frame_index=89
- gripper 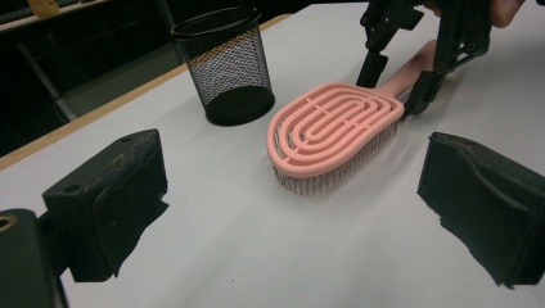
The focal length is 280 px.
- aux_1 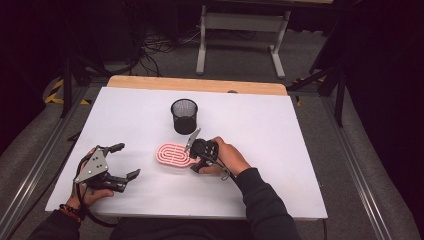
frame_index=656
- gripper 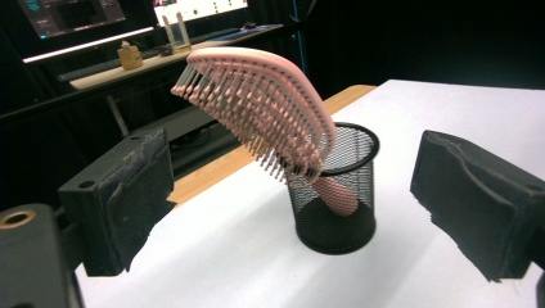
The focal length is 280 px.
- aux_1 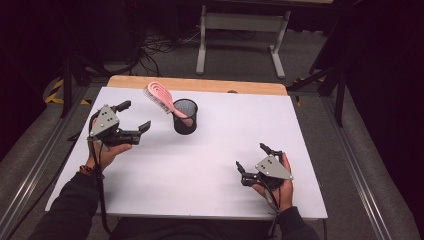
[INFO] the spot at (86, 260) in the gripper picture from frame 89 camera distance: 6.5 cm
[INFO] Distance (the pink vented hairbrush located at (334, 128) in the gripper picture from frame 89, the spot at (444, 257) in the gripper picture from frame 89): 10.5 cm
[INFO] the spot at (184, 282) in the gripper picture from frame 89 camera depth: 16.8 cm
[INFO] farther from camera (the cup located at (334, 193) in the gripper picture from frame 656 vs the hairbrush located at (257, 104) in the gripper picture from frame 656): the cup
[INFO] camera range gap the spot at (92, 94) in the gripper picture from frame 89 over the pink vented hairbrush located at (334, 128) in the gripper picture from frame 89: 134.7 cm
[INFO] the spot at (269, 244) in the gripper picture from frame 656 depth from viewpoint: 29.3 cm
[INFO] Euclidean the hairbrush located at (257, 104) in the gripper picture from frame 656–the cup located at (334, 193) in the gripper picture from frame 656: 11.7 cm
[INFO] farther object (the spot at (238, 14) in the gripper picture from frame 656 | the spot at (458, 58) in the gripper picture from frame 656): the spot at (238, 14) in the gripper picture from frame 656
